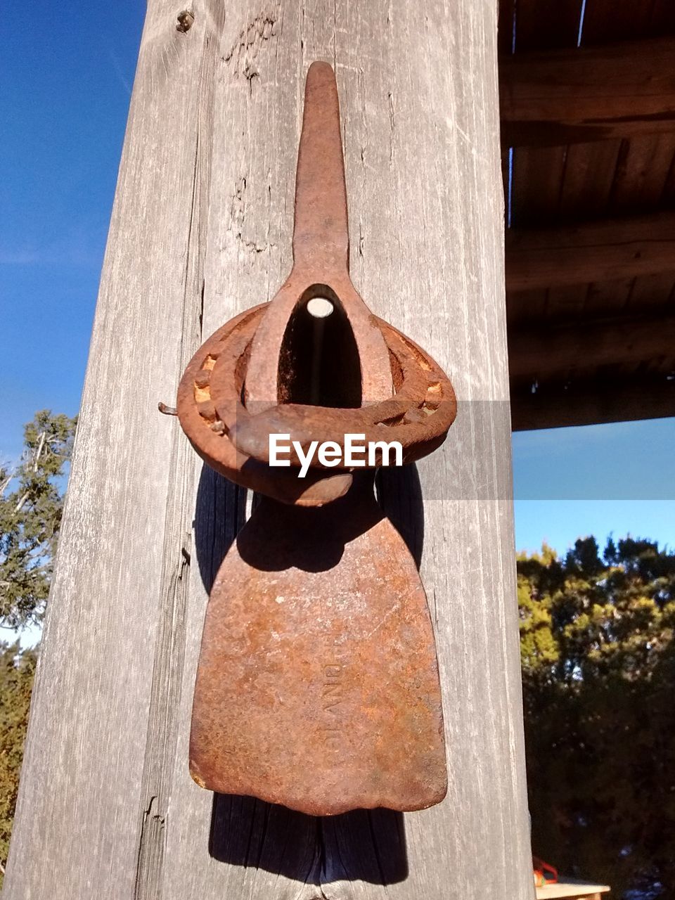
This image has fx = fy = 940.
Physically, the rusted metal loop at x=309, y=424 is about thirteen centimetres in length.
